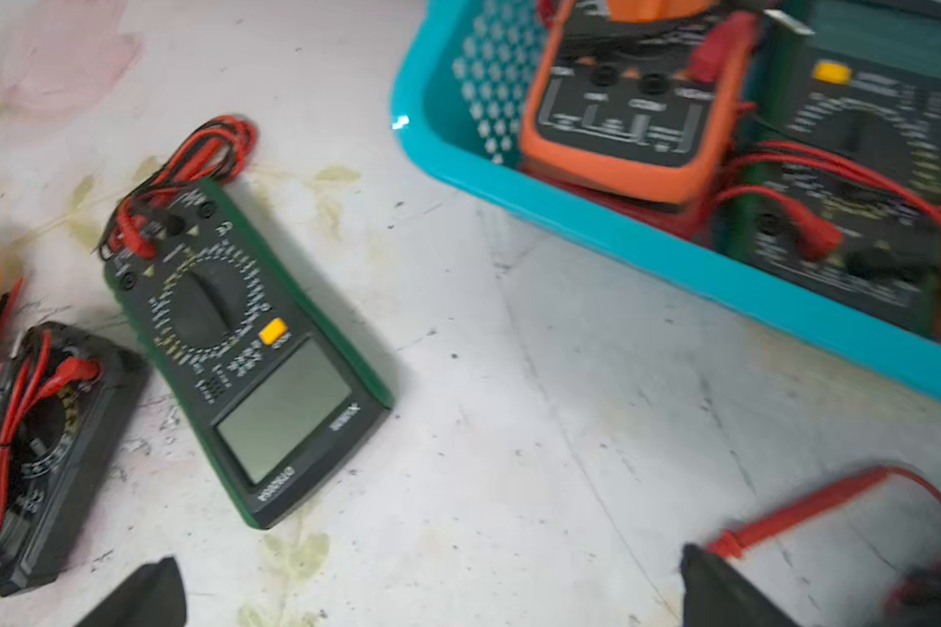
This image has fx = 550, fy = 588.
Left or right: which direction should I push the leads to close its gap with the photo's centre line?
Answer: right
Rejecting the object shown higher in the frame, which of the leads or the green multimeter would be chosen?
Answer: the green multimeter
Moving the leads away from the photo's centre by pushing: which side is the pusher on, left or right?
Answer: right
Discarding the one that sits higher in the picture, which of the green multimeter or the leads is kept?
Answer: the green multimeter
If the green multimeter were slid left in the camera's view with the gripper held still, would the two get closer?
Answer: no
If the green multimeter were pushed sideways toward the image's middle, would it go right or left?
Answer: right
